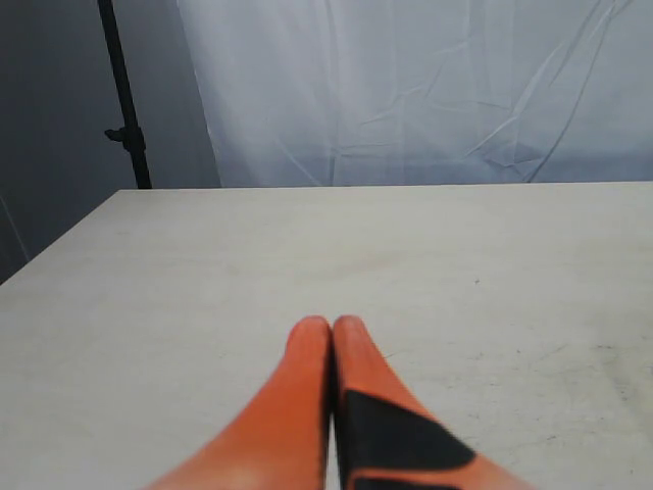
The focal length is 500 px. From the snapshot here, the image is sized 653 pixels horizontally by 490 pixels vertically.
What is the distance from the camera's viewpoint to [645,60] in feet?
2.13

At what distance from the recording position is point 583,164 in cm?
72.8

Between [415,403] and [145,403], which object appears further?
[145,403]

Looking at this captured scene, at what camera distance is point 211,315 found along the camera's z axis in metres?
0.47

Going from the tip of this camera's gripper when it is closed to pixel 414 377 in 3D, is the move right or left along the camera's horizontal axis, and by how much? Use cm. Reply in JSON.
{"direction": "right", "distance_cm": 6.6}

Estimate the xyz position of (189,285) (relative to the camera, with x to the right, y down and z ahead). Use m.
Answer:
(-0.139, 0.064, 0.514)

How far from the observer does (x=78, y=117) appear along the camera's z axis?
1.11 meters

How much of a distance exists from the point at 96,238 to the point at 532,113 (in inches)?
23.61

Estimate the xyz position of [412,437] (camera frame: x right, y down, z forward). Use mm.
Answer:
(12, 30, 70)

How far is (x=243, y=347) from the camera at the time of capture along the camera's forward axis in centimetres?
42.4

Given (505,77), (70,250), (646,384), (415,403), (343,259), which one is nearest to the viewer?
(415,403)

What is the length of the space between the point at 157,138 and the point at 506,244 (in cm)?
54.9

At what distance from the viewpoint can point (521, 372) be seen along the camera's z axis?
0.38 meters

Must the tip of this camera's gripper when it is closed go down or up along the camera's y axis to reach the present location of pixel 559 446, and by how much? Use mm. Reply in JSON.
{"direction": "down", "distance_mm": 110}

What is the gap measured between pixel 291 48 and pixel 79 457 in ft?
1.80

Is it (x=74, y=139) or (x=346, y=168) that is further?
(x=74, y=139)

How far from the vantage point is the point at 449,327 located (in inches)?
16.81

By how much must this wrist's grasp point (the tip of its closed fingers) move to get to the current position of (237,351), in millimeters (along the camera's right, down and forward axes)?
(-75, 76, 300)

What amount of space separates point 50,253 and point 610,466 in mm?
587

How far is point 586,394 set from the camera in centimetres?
35.6

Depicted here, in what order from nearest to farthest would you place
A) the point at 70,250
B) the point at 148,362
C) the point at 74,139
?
1. the point at 148,362
2. the point at 70,250
3. the point at 74,139

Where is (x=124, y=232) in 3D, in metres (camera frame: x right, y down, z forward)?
(-0.251, 0.012, 0.634)

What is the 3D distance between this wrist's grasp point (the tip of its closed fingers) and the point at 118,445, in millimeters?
294

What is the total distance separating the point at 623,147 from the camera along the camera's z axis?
0.71 metres

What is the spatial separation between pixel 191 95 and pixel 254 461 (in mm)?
750

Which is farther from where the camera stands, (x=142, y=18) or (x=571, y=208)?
(x=142, y=18)

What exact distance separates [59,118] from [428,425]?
123.7 cm
